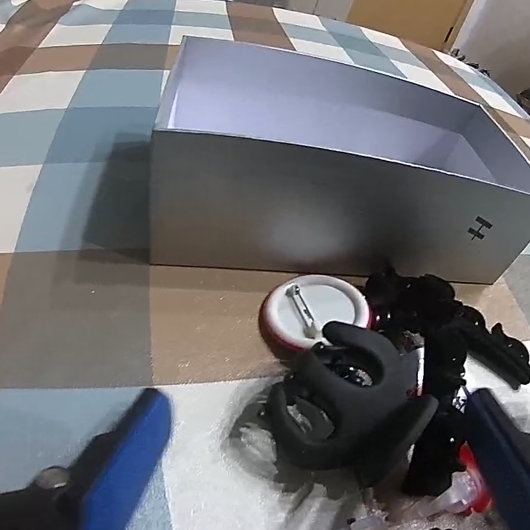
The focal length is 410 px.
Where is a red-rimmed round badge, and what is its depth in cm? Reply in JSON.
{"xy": [313, 315], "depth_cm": 15.6}
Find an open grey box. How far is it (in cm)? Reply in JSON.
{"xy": [342, 193], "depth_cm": 14.5}
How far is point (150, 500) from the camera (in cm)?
10.5
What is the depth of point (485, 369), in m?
0.176
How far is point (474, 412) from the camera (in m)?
0.098
